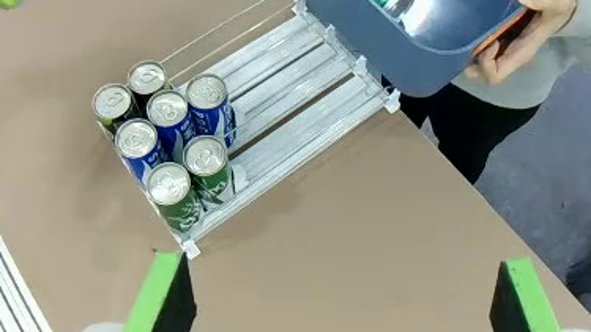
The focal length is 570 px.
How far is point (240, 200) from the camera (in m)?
0.76
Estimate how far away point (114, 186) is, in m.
0.77
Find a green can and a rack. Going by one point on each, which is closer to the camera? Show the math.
Green can: pixel (170, 192), depth ~ 62.1 cm
Rack: pixel (300, 88), depth ~ 85.3 cm
Compare the depths: 62.1 < 85.3
Closer: green can
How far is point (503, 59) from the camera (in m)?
0.56
